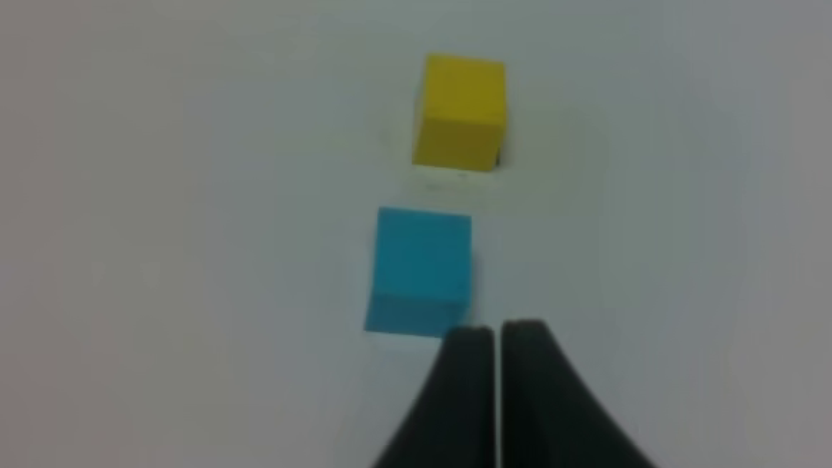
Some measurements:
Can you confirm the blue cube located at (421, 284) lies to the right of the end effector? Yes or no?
No

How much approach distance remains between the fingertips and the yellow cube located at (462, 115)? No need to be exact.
281 mm.

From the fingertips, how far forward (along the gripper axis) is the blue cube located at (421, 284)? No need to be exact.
I'd say 205 mm.

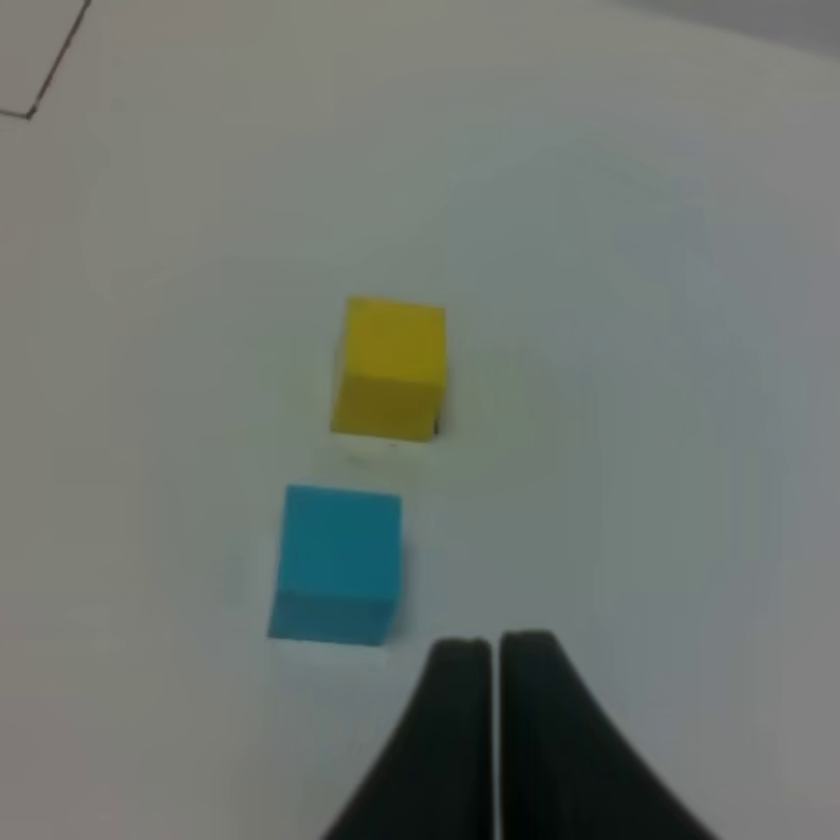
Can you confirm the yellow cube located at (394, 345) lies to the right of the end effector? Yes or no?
No

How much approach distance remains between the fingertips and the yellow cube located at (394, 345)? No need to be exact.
292 mm.

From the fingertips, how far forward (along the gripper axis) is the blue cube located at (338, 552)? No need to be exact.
I'd say 214 mm.

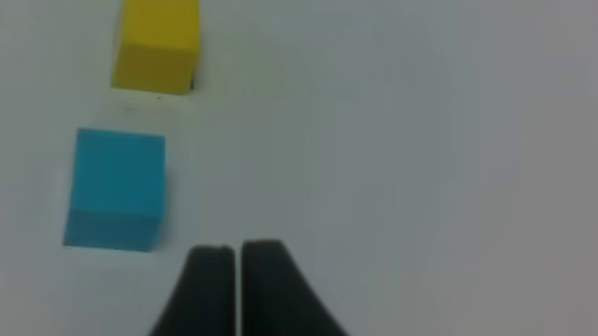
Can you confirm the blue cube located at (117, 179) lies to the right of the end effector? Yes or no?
No

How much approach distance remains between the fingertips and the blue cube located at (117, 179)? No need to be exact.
214 mm.

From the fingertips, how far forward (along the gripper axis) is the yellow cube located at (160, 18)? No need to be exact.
I'd say 294 mm.

